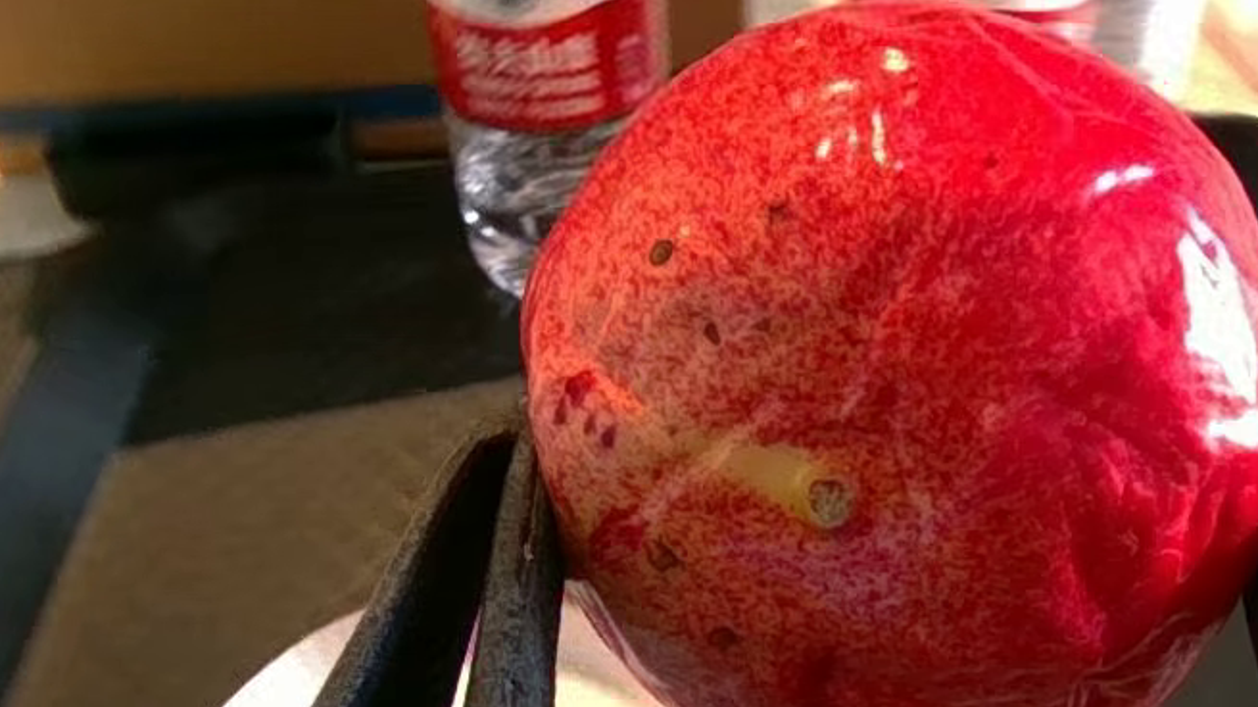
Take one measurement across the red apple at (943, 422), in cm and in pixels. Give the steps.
Actual span ≈ 6.1 cm
Edge pixels: (588, 178), (1224, 616)
Span in the image = √((1224 − 588)² + (616 − 178)²) = 772 px
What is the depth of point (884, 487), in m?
0.086
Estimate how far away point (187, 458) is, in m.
0.337
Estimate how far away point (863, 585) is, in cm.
8.9
